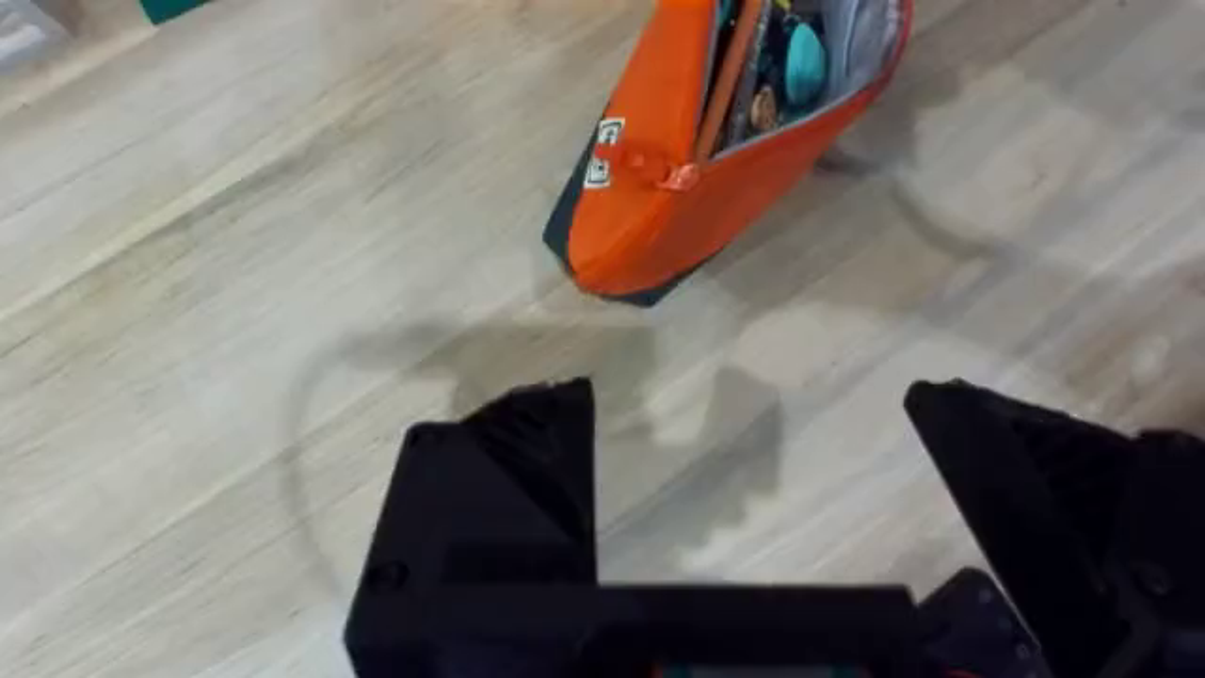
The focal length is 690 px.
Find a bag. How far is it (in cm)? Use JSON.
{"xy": [680, 176], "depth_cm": 30.7}
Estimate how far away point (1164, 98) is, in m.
0.449
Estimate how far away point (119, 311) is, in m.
0.367
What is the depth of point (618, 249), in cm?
33.3
